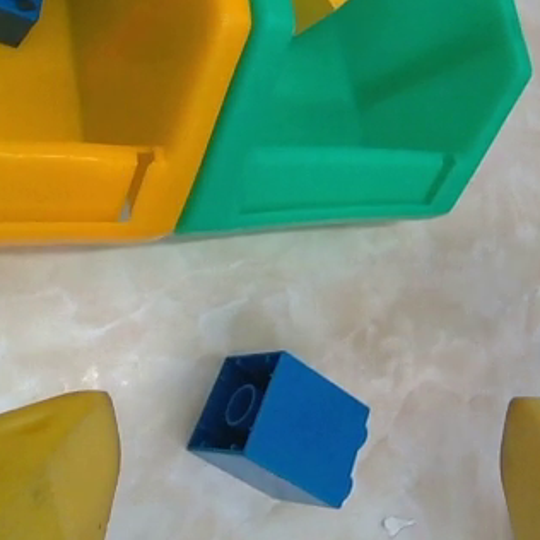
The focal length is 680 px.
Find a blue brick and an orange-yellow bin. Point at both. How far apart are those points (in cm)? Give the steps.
Blue brick: pixel (279, 426), depth ≈ 19.0 cm
Orange-yellow bin: pixel (105, 122), depth ≈ 19.4 cm
Offset in the image plane ≈ 10.0 cm
Depth offset = 19.4 - 19.0 = 0.4 cm
Straight-line distance = √(offset in the image plane² + depth offset²) = √(10.0² + 0.4²) = 10.0 cm
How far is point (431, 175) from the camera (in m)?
0.246
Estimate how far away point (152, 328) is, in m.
0.207
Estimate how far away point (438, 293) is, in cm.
29.4
